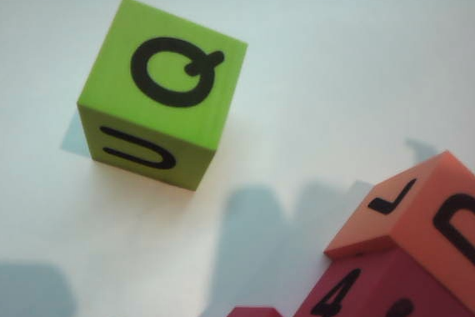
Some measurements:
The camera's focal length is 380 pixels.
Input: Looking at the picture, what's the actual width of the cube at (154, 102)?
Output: 2.0 in
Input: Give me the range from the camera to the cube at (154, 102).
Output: 5.5 in
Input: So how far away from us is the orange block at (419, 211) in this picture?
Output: 6.0 in
